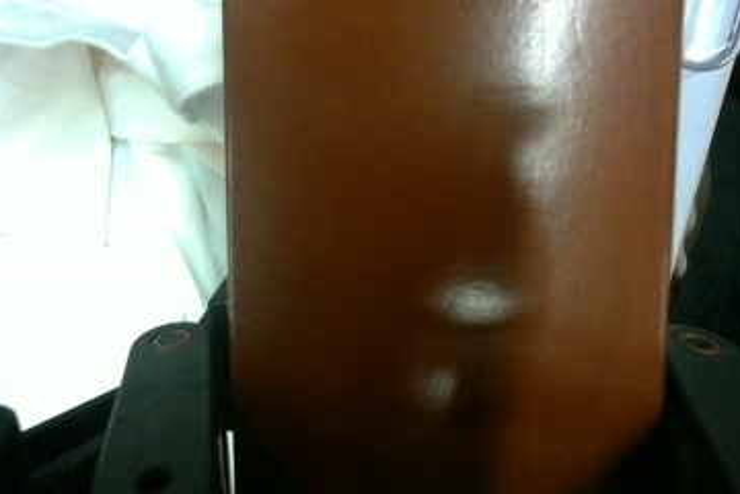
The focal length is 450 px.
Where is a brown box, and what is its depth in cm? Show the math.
Location: (449, 235)
Edges: (233, 246), (669, 246)
Size in pixels = 669 - 233 = 436 px
Real size ≈ 6.2 cm
Depth = focal length * real size / size in pixels = 450 * 6.2 / 436 = 6.4 cm
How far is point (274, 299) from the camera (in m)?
0.07
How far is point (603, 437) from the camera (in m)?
0.07
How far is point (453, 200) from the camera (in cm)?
6.2
